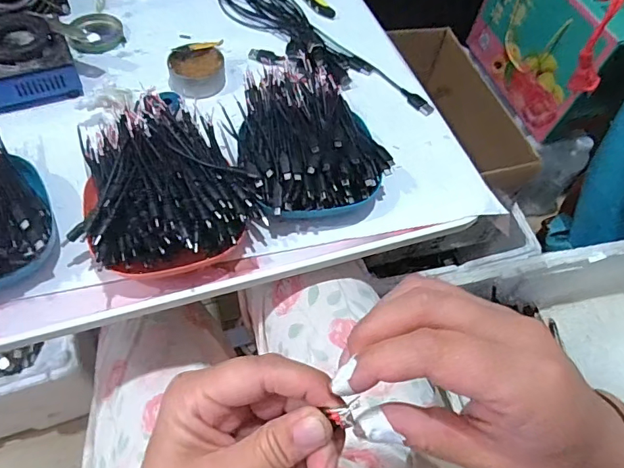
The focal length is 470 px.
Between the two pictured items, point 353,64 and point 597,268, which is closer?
point 353,64

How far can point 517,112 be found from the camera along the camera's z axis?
98.1 cm

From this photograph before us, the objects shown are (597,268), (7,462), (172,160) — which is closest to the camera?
(172,160)

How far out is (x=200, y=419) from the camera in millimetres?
208

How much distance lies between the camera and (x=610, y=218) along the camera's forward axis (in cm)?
79.4

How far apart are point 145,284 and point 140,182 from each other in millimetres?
89

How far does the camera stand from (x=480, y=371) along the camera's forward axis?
0.580ft

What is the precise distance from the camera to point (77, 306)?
393 mm

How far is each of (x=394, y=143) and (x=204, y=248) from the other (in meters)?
0.257

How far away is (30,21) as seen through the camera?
497 millimetres

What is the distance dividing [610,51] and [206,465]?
2.868 feet

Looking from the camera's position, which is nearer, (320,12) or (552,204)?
(320,12)

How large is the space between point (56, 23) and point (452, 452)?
1.854 ft

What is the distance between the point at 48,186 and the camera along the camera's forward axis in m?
0.454

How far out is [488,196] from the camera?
500 mm

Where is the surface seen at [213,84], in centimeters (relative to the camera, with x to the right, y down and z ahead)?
(-11.4, -17.2, 53.7)

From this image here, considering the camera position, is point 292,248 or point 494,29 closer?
point 292,248

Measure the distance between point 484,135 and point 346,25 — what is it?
369 mm

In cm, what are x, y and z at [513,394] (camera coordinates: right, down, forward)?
(7.5, 6.0, 17.8)

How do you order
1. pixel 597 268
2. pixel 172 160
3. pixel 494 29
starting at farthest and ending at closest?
1. pixel 494 29
2. pixel 597 268
3. pixel 172 160

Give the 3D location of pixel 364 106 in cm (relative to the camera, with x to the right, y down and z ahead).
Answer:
(6.2, -15.0, 55.7)

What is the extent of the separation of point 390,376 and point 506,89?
3.192ft

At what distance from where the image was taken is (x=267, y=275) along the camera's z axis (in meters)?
0.429
